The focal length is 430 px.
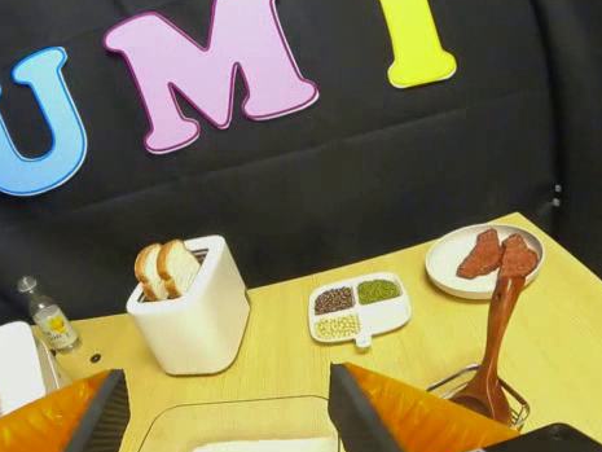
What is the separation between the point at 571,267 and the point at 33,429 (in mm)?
696

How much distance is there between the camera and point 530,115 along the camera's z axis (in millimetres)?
878

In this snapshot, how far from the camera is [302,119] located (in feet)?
2.601

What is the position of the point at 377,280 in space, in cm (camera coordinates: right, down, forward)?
(13.4, 10.7, 70.8)

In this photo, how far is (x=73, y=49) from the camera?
2.147 feet

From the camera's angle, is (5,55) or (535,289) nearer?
(535,289)

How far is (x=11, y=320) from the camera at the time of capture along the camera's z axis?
2.734 ft

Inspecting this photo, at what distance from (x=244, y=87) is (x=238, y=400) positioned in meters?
0.620

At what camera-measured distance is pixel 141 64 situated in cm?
69.5

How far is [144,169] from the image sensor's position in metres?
0.782

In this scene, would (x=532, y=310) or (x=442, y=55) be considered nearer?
(x=532, y=310)

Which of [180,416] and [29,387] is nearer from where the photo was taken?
[29,387]

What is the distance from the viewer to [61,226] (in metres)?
0.804

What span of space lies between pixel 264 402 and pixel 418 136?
2.140ft

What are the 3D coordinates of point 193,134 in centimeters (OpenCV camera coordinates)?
(-20.7, -20.3, 77.1)

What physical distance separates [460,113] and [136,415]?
0.896 meters

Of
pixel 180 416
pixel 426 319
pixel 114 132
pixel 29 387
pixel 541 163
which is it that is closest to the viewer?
pixel 29 387

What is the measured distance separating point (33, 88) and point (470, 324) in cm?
92.4

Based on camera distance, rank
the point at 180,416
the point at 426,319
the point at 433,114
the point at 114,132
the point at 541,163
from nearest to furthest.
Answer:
1. the point at 180,416
2. the point at 426,319
3. the point at 114,132
4. the point at 433,114
5. the point at 541,163

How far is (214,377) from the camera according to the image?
0.587 meters

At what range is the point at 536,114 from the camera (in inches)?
34.65

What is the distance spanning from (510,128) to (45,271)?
1.167m

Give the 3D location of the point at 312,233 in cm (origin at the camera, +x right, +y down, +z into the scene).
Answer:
(2.6, 2.0, 89.7)
